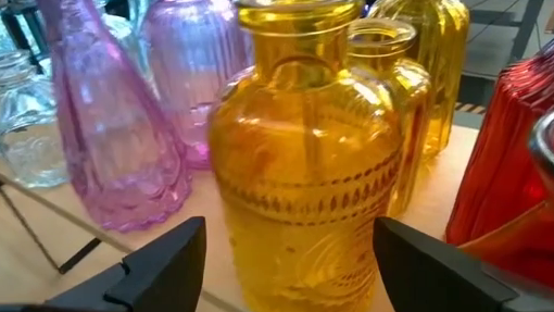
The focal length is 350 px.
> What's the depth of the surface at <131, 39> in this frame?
10.4in
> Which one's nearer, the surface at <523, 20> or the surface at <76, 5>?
The surface at <76, 5>
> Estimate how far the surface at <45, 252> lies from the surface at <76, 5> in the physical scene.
12.8in
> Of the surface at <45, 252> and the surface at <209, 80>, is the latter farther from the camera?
No
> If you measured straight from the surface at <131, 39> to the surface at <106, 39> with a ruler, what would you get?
4.2in
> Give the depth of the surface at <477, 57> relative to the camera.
107.4in
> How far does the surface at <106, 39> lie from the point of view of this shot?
6.6in
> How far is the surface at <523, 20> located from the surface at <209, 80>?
116.2in
